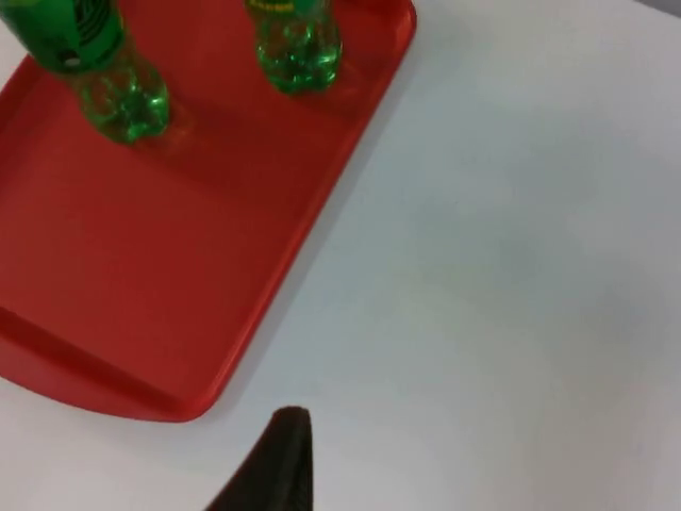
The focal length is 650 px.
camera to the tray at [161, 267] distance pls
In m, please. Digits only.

0.449

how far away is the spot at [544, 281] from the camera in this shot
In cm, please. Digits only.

43.1

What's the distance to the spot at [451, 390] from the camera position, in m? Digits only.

0.415

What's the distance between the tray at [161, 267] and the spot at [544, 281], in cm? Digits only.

25.9

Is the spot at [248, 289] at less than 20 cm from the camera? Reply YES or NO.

NO

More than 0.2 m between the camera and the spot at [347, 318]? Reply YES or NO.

YES

